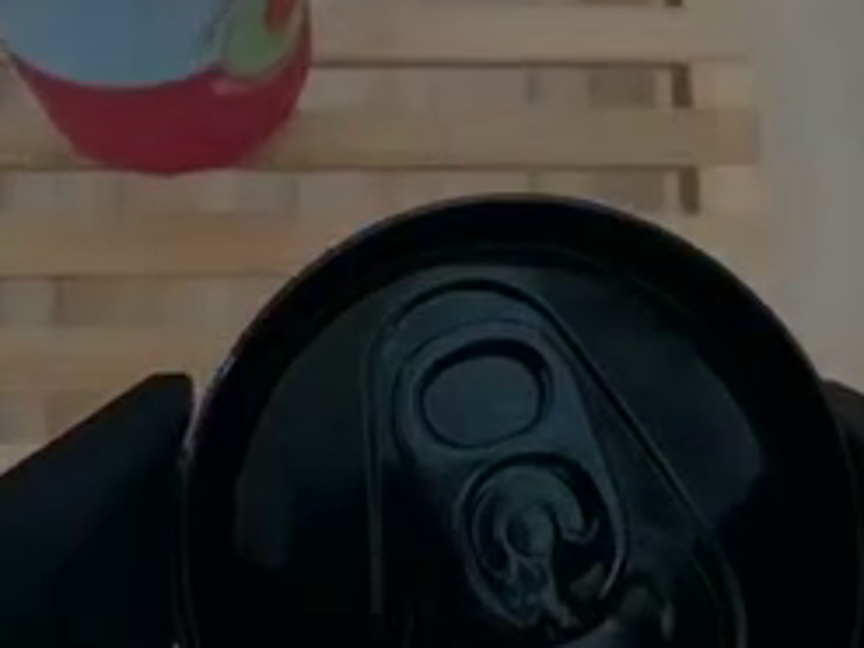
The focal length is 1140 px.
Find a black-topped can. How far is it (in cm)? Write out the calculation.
Location: (522, 590)
Endpoints: (186, 533), (854, 526)
Size in the image = sqrt((854 - 186)^2 + (533 - 526)^2) = 668 px
Physical size: about 5.4 cm
Distance = focal length * physical size / size in the image = 1140 * 5.4 / 668 = 9.2 cm
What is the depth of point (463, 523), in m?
0.086
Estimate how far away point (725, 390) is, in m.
0.091
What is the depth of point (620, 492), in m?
0.088
